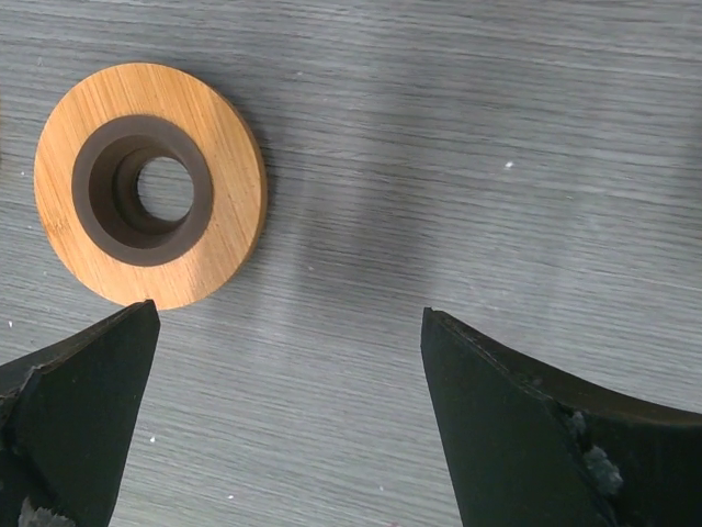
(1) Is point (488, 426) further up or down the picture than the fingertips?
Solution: In the picture, point (488, 426) appears further down.
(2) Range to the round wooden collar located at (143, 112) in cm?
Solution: It's 18.6 cm away.
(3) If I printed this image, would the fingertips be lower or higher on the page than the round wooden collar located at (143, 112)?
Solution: The fingertips are lower in the image.
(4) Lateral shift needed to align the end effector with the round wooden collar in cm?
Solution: Probably 5.7 cm to the left.
